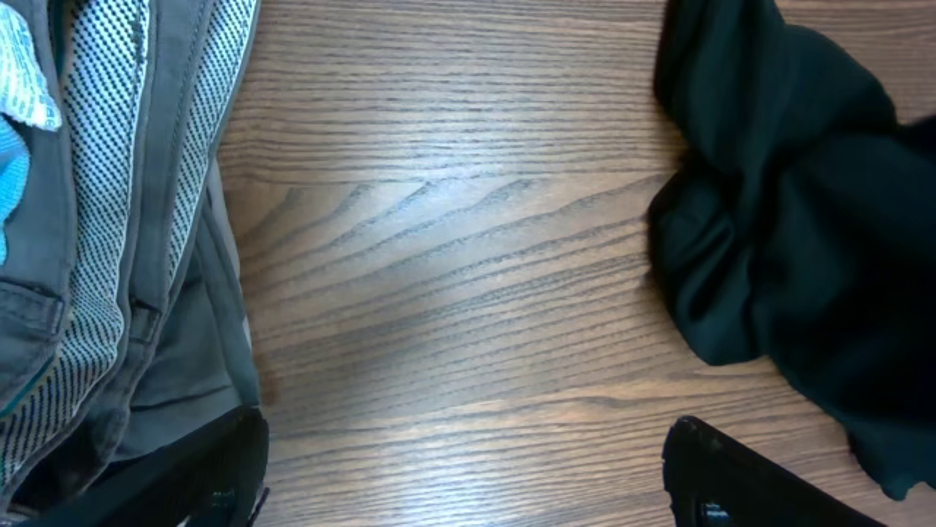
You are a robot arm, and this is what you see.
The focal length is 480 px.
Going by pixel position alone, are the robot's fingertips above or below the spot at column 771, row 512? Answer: above
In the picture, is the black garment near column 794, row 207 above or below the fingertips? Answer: above
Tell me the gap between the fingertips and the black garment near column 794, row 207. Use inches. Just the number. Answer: 8.8
